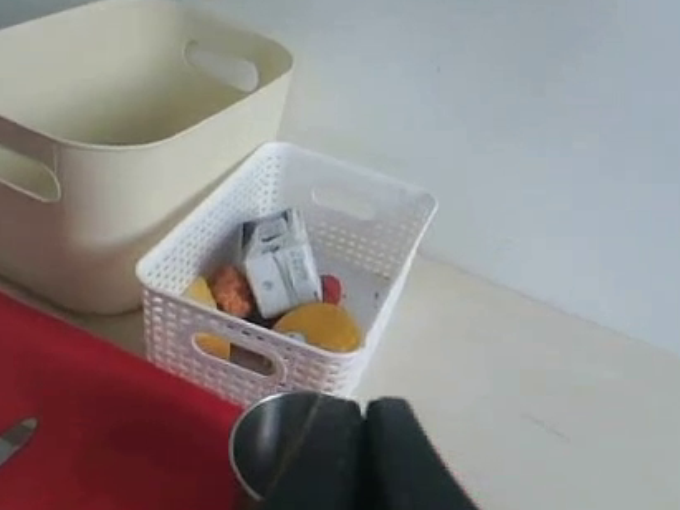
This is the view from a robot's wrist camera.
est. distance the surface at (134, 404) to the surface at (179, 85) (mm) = 333
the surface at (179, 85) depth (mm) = 734
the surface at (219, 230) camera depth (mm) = 602
